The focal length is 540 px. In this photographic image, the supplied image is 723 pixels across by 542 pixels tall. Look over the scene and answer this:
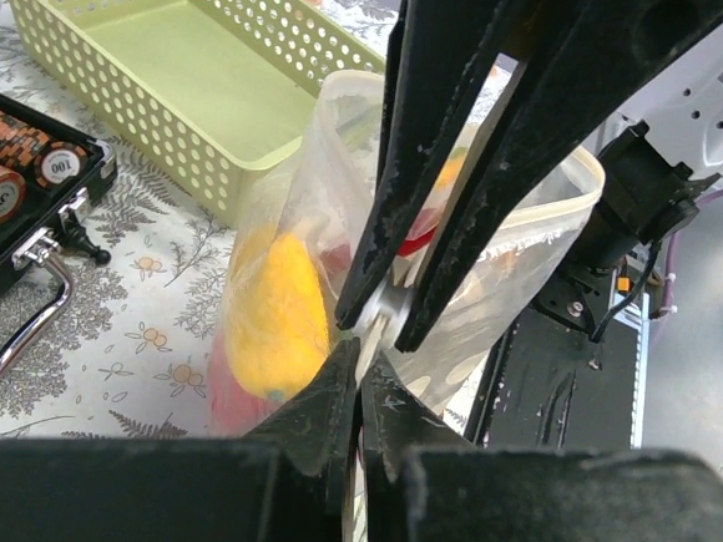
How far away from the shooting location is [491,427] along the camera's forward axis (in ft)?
1.327

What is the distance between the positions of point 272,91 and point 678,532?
1.879ft

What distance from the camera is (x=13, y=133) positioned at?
1.254 ft

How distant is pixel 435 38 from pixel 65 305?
1.161ft

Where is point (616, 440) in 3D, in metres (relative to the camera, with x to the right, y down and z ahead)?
(0.207, 0.138, 0.427)

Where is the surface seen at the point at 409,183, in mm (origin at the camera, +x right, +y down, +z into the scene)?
(9, -16, 98)

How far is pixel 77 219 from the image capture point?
377 mm

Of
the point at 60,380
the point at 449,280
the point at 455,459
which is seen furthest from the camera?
the point at 60,380

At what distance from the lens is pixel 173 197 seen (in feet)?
1.461

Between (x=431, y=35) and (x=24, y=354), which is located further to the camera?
(x=24, y=354)

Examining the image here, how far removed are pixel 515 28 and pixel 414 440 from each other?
69 millimetres

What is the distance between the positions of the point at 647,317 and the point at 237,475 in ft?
1.877

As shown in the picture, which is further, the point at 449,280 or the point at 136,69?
the point at 136,69

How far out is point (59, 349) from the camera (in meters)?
0.347

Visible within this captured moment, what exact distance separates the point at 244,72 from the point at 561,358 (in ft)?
1.376

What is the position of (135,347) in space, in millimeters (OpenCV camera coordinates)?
(-154, 52, 363)

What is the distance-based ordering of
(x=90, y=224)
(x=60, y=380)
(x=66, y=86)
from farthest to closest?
(x=66, y=86)
(x=90, y=224)
(x=60, y=380)

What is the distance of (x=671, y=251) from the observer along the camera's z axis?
582 mm

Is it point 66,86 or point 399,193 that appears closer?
point 399,193

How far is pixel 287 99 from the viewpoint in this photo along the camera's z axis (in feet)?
1.824

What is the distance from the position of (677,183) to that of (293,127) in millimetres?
343

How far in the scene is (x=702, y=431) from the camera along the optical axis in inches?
18.14

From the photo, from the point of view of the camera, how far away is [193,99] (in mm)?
519
